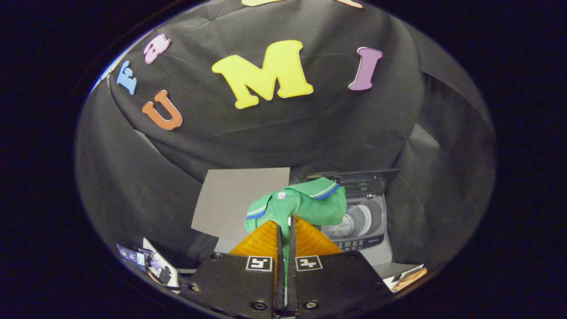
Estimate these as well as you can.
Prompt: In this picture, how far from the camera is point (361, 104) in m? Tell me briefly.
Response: 0.639 m from the camera.

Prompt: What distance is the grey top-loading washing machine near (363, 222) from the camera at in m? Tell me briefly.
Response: Looks like 0.585 m.

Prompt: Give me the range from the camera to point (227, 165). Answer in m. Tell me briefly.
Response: 1.085 m.

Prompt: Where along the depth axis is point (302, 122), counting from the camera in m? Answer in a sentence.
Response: Its depth is about 0.744 m.

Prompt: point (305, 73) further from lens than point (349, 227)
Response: No.

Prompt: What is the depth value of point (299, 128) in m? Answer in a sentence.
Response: The depth is 0.790 m.

